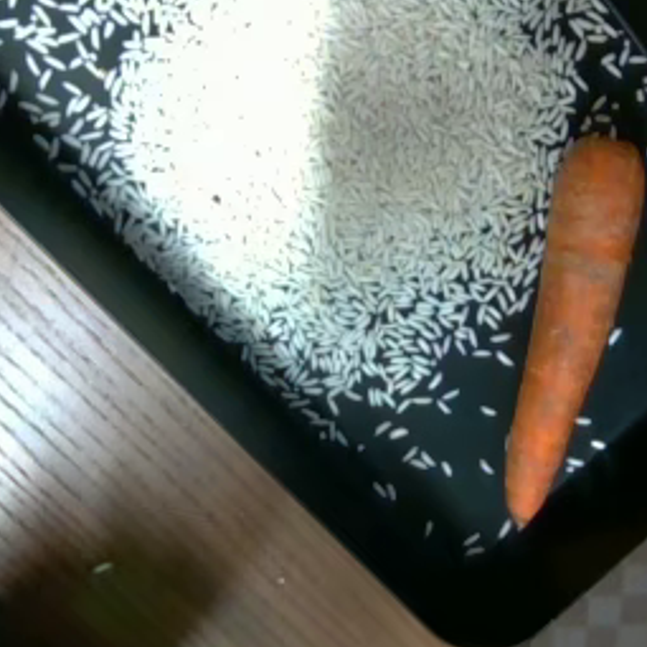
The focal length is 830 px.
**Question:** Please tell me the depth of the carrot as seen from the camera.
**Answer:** Approx. 24.9cm

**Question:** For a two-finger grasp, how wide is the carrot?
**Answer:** Approx. 2.3cm

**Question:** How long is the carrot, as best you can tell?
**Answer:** Approx. 12.8cm

